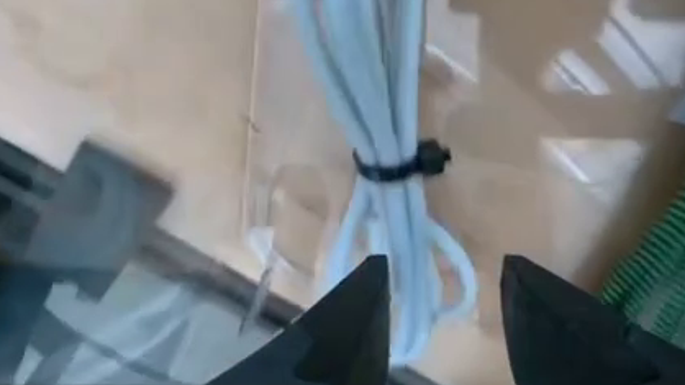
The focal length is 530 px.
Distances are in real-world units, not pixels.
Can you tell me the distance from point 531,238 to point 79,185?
12.5 centimetres

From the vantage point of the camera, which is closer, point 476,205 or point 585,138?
point 585,138

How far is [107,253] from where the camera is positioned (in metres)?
0.168

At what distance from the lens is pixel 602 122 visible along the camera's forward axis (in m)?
0.115

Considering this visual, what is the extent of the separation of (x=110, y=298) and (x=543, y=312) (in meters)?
0.151

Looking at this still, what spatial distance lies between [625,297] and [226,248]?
0.373 ft

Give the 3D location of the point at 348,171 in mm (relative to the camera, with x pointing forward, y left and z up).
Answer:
(139, -2, 6)

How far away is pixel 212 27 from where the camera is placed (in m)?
0.117

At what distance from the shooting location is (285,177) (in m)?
0.144

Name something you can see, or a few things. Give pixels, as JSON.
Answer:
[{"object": "black tie", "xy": [394, 171]}]

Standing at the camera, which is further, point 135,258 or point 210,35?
point 135,258

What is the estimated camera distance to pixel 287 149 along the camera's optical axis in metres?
0.137

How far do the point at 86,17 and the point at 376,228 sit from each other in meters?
0.078

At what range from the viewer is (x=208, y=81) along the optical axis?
0.127 meters

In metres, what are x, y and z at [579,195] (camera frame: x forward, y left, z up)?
(0.131, -0.061, -0.001)

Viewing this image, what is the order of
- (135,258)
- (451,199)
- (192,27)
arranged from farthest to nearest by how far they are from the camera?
(135,258)
(451,199)
(192,27)

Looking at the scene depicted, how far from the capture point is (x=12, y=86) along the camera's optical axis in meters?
0.138

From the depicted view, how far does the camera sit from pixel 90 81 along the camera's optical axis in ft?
0.436
